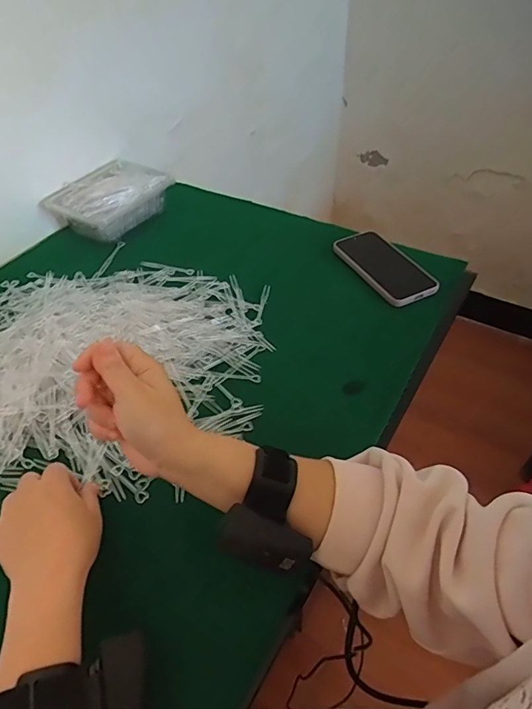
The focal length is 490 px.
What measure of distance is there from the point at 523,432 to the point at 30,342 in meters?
1.232

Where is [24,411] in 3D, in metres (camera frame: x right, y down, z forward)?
(-0.251, 0.059, 0.509)

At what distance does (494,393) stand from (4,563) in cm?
137.3

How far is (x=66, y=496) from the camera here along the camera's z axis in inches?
15.58

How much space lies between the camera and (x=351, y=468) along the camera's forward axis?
1.343 ft

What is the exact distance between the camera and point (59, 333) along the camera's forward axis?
57.9 centimetres

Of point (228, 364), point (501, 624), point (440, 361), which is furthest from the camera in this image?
point (440, 361)

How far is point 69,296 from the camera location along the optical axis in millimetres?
634

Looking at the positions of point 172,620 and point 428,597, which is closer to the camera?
point 428,597

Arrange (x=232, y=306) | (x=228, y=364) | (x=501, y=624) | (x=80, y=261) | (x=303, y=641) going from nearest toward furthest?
(x=501, y=624) → (x=228, y=364) → (x=232, y=306) → (x=80, y=261) → (x=303, y=641)

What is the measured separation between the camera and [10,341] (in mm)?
579

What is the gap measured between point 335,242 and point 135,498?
46.4 centimetres

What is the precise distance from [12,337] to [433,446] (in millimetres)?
1111

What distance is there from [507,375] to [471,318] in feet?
0.814

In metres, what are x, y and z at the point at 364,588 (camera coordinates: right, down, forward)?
(0.077, 0.183, 0.383)

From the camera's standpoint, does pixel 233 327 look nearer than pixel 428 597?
No

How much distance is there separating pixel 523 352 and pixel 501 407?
0.809 ft

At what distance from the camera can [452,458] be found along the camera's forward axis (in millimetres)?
1321

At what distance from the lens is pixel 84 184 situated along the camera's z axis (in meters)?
0.786

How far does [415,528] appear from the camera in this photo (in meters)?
0.367

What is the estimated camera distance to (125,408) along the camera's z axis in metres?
0.366

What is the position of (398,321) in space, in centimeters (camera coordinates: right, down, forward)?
(17.1, -4.3, 63.0)
